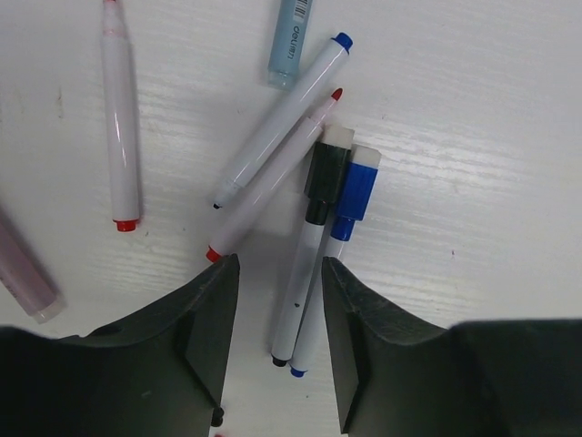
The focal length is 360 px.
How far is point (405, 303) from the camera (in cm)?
17.5
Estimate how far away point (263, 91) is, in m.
0.140
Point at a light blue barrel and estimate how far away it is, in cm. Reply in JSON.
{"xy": [291, 41], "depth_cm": 13.0}
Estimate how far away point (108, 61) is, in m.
0.127
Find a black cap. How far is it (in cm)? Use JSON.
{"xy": [327, 167], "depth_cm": 14.2}
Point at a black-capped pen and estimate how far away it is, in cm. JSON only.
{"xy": [305, 264], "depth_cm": 15.5}
